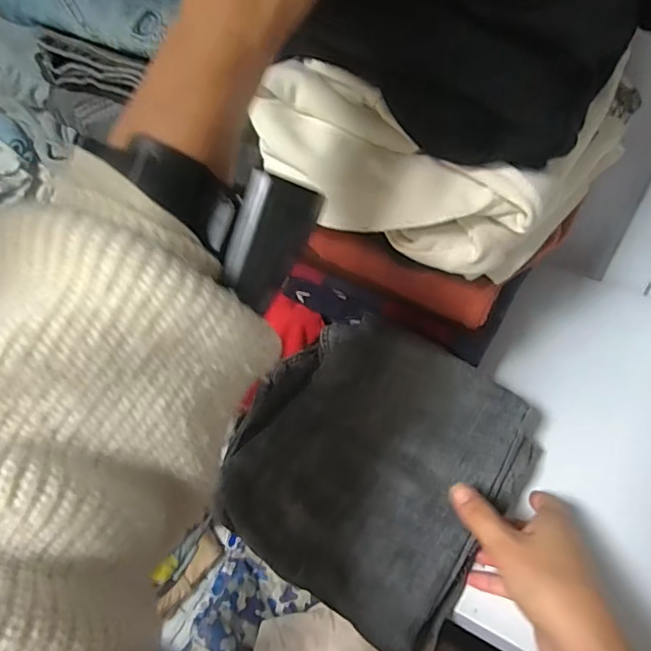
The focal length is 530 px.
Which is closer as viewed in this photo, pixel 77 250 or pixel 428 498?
pixel 77 250

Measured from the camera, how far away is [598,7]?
0.28 meters

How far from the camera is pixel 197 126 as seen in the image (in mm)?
224

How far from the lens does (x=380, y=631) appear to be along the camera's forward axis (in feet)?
1.18

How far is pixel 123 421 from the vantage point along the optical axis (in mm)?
209

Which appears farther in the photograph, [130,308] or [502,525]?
[502,525]

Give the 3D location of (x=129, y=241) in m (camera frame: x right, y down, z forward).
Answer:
(-0.073, -0.031, 0.194)

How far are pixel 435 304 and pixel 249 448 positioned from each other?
196 millimetres

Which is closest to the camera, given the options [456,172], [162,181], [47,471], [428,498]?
[47,471]

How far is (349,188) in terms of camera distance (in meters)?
0.37

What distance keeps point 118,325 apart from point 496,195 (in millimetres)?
256

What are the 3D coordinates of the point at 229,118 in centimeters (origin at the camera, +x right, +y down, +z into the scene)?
(-4.3, -9.2, 23.5)

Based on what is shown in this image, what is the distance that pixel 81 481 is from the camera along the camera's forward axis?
189 mm

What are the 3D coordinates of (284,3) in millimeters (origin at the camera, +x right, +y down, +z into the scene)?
(-18, -135, 223)

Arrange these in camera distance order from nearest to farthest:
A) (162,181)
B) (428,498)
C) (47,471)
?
(47,471) < (162,181) < (428,498)

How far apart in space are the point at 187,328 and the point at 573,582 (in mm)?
275

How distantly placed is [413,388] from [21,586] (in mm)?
336

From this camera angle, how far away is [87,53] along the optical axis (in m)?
0.43

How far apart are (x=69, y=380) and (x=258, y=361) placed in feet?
0.26

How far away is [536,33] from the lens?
281 mm

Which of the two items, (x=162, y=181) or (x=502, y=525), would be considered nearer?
(x=162, y=181)

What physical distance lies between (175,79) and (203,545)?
857 mm

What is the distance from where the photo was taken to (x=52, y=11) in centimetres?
41.7
